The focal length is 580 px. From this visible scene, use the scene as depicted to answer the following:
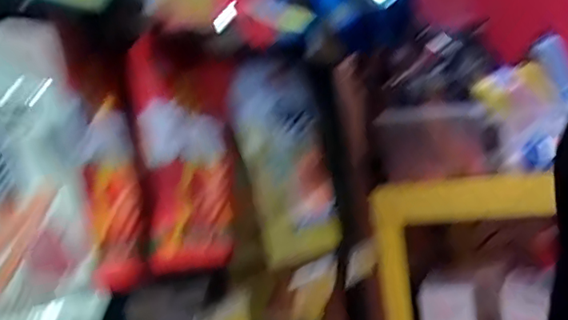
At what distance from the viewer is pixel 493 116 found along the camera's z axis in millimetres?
868

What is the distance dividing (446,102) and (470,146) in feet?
0.250

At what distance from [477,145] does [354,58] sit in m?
0.230

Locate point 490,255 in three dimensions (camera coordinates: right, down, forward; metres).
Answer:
(0.449, 0.208, 1.269)

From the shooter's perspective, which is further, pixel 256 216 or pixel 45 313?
pixel 256 216

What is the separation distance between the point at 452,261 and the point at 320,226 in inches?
21.30

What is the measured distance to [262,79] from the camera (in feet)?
2.655

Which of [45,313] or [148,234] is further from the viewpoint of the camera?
[148,234]

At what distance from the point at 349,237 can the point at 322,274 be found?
0.166m

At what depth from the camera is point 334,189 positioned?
2.786ft

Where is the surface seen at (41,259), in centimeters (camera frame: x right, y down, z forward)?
(-20.1, 8.2, 48.1)

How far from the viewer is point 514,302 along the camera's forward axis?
0.928 meters

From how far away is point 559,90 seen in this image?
0.840 meters

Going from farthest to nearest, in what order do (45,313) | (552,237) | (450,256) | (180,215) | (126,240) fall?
(450,256) → (552,237) → (180,215) → (126,240) → (45,313)

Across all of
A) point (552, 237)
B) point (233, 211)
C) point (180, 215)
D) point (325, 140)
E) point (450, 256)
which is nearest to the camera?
point (180, 215)

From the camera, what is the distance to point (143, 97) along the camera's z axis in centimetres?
72.2

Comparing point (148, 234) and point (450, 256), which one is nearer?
point (148, 234)

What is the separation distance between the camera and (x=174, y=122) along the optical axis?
714 mm

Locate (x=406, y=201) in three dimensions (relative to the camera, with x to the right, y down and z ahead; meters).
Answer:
(0.185, 0.062, 0.884)

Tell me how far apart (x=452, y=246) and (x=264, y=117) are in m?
0.626

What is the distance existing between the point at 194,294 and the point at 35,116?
1.151ft

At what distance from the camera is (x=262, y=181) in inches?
31.34

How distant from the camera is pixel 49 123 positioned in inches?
22.53
